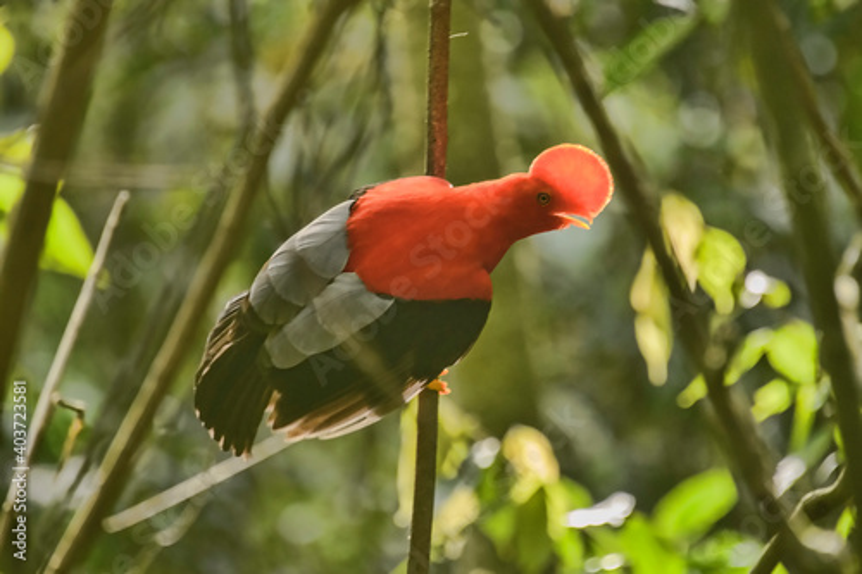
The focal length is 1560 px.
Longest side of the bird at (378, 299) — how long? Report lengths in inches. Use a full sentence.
From one end to the other, the bird at (378, 299) is roughly 12 inches.
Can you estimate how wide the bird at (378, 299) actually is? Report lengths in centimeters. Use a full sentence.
The bird at (378, 299) measures 13 centimeters across.
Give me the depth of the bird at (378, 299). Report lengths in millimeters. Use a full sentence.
From the viewpoint of this photo, the bird at (378, 299) is 977 millimeters away.
